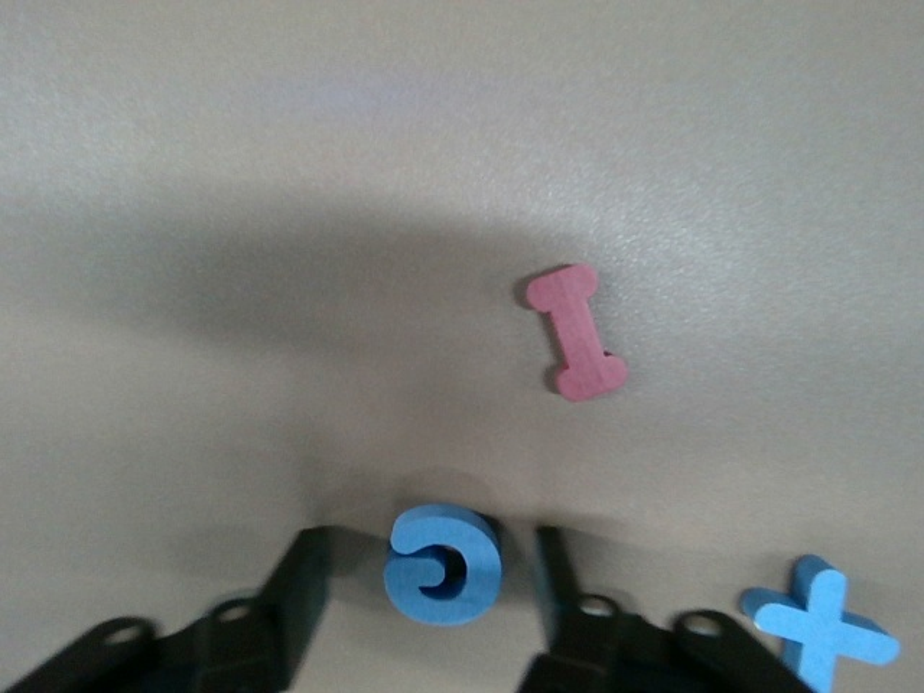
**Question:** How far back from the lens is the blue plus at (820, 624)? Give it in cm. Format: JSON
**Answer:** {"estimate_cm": 14.0}

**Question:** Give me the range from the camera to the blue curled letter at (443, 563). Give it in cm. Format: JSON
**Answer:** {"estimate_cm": 14.6}

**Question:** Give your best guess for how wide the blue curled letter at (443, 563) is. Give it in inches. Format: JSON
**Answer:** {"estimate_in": 1.2}

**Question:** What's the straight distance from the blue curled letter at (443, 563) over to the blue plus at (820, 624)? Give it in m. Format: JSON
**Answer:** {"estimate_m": 0.096}

